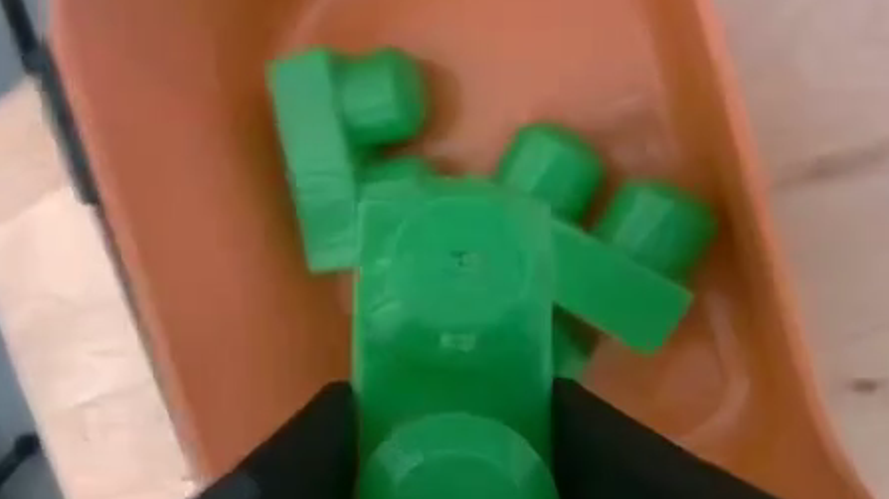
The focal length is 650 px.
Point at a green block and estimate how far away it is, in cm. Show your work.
Location: (633, 303)
Opposite edges: (589, 321), (626, 256)
Size in pixels = sqrt((626 - 589)**2 + (321 - 256)**2) = 75 px
Actual size ~ 1.9 cm
Depth = focal length * actual size / size in pixels = 650 * 1.9 / 75 = 16.5 cm
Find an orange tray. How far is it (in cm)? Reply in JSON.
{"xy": [557, 24], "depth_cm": 18.6}
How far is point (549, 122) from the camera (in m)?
0.190
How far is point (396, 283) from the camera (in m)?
0.091
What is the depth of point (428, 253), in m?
0.090
